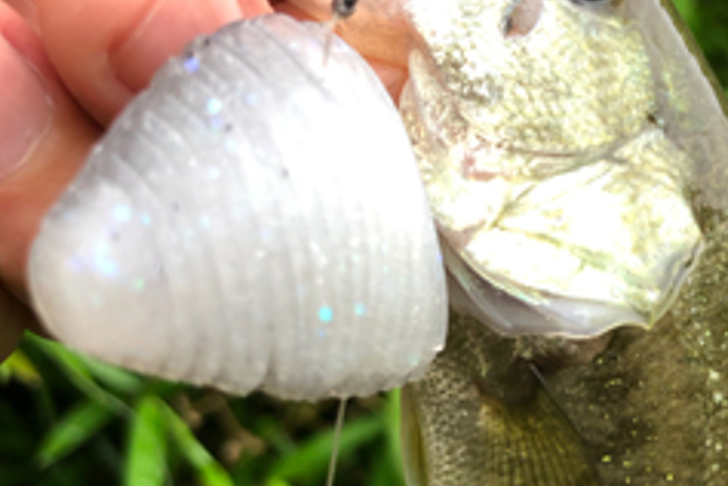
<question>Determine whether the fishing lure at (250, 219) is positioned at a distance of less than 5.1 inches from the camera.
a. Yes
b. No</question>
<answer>a. Yes</answer>
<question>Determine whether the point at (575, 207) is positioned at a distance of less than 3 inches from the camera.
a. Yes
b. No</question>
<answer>b. No</answer>
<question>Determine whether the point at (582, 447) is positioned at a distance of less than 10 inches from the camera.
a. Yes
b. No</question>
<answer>a. Yes</answer>
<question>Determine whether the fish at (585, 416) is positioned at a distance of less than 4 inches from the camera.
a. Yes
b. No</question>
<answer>b. No</answer>
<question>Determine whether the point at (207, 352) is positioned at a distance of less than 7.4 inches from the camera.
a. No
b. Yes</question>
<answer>b. Yes</answer>
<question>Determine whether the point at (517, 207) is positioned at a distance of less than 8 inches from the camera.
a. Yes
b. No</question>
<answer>a. Yes</answer>
